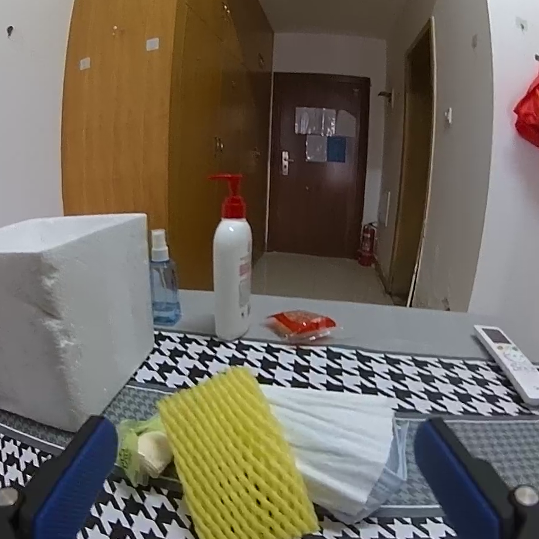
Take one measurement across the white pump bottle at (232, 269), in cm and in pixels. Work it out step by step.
True size ~ 20.0 cm
Edge pixels: (230, 173), (234, 339)
Size in the image = sqrt((234 - 230)**2 + (339 - 173)**2) = 166 px
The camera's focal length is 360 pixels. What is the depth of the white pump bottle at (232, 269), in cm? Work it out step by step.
Depth = focal length * true size / size in the image = 360 * 20.0 / 166 = 43.4 cm
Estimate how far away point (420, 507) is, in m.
0.213
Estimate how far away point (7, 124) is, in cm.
101.1
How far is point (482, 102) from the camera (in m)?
1.035
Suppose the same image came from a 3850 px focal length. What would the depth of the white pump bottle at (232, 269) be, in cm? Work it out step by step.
Depth = focal length * true size / size in the image = 3850 * 20.0 / 166 = 463.9 cm
